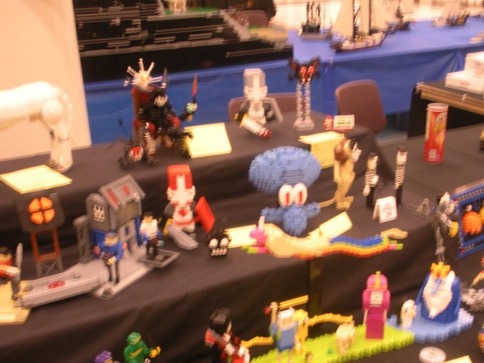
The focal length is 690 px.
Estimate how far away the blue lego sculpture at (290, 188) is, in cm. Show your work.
Opposite edges: (290, 146), (290, 235)
True size ≈ 21.5 cm
Size in the image = 235 - 146 = 89 px
Distance from the camera = focal length * true size / size in the image = 690 * 21.5 / 89 = 166.7 cm
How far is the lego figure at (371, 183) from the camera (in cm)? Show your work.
Opposite edges: (375, 153), (368, 207)
True size ≈ 14.2 cm
Size in the image = sqrt((375 - 368)^2 + (207 - 153)^2) = 54 px
Distance from the camera = focal length * true size / size in the image = 690 * 14.2 / 54 = 181.4 cm
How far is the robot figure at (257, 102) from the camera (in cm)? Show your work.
Opposite edges: (259, 68), (259, 137)
True size ≈ 18.7 cm
Size in the image = 137 - 68 = 69 px
Distance from the camera = focal length * true size / size in the image = 690 * 18.7 / 69 = 187.0 cm
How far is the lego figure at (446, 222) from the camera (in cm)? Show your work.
Opposite edges: (440, 197), (444, 261)
True size ≈ 17.6 cm
Size in the image = sqrt((444 - 440)^2 + (261 - 197)^2) = 64 px
Distance from the camera = focal length * true size / size in the image = 690 * 17.6 / 64 = 189.8 cm
